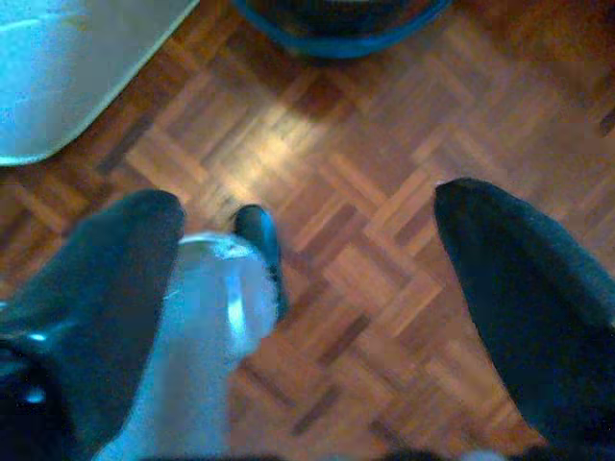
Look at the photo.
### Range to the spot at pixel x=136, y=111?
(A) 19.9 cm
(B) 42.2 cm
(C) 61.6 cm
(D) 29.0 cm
C

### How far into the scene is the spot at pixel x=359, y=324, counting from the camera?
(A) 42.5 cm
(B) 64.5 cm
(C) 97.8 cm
B

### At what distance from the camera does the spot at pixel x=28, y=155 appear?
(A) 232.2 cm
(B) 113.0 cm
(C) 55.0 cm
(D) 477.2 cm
C

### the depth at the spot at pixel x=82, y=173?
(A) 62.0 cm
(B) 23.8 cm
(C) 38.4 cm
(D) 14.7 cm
A

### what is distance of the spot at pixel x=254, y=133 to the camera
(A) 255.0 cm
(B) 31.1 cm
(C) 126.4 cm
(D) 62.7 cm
D

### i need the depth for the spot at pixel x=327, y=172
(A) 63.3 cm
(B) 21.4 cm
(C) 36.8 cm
A

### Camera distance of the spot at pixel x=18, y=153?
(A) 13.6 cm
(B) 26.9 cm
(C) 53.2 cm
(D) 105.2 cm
C

